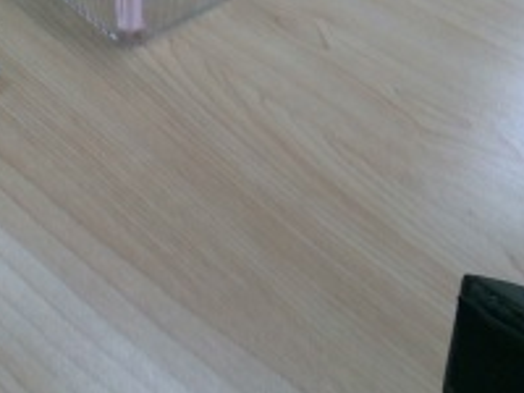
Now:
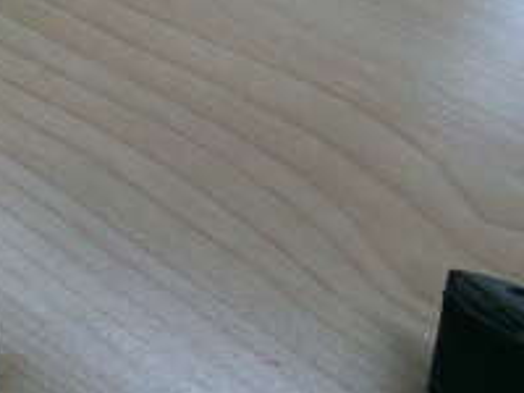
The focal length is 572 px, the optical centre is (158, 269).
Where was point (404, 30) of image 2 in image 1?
[375, 340]
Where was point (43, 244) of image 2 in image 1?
out of view
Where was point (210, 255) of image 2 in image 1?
out of view
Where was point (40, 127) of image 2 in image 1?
out of view
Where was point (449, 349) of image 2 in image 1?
on the gripper
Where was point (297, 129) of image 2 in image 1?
out of view
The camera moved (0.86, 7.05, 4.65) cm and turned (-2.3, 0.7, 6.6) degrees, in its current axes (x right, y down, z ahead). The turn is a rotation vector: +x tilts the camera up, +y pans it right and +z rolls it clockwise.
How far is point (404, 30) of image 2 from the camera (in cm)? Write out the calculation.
In image 1: (375, 340)
Lens distortion: small
Corrected for the turn = (375, 340) rotated by (2.3, -0.7, -6.6) degrees = (372, 292)
Shift in y = 292 - 30 = 262 px
Pixels from centre = 292 - 269 = 23 px
Depth = (focal length · move down - pixels from centre · move ahead) / shift = (572 · 7.05 - 23 · 4.65) / 262 = (4032.6 - 106.95) / 262 = 3925.65 / 262 = 15.0 cm
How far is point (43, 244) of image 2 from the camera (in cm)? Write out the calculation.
In image 1: out of view, so can't triangulate
Estimated depth ≈ 11.8 cm
